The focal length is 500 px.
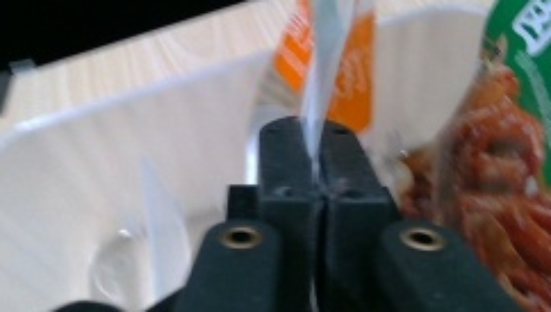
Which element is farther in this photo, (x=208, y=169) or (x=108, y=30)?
(x=108, y=30)

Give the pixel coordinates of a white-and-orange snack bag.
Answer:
(329, 19)

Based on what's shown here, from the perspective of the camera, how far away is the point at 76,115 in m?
0.21

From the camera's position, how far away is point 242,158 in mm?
261

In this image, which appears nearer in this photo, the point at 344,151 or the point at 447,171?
the point at 344,151

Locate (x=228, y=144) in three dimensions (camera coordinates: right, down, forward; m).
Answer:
(-0.024, -0.006, 0.250)

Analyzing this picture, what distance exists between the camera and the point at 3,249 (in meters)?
0.20

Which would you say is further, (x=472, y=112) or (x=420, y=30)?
(x=420, y=30)

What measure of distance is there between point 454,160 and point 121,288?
0.575 ft

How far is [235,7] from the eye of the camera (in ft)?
1.28

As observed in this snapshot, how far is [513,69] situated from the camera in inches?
7.51

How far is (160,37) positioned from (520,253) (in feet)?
0.99

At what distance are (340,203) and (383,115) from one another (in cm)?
19.6

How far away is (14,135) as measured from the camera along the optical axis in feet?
0.68

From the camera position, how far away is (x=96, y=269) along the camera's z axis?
264 millimetres

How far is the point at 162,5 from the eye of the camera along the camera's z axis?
0.87 meters

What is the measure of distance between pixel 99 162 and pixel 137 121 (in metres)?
0.03

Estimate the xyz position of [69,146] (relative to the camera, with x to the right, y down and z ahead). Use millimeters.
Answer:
(-94, -4, 221)

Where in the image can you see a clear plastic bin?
(53, 178)
